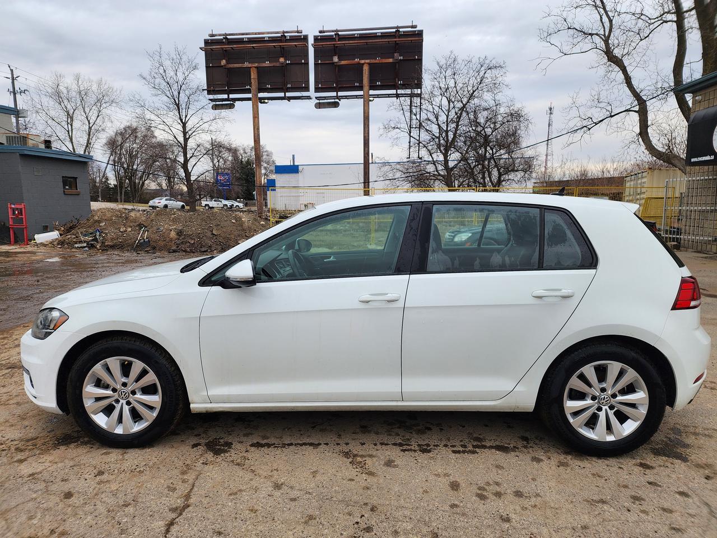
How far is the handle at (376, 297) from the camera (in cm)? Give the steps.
Opposite edges: (358, 298), (400, 297)
Physical size ≈ 22.3 cm
Size in the image = √((400 - 358)² + (298 - 297)²) = 42 px
Focal length ≈ 480 px
Depth = focal length × physical size / size in the image = 480 × 22.3 / 42 = 254.9 cm
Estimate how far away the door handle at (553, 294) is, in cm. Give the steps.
Opposite edges: (531, 293), (574, 293)
Physical size ≈ 22.2 cm
Size in the image = 574 - 531 = 43 px
Depth = focal length × physical size / size in the image = 480 × 22.2 / 43 = 247.8 cm
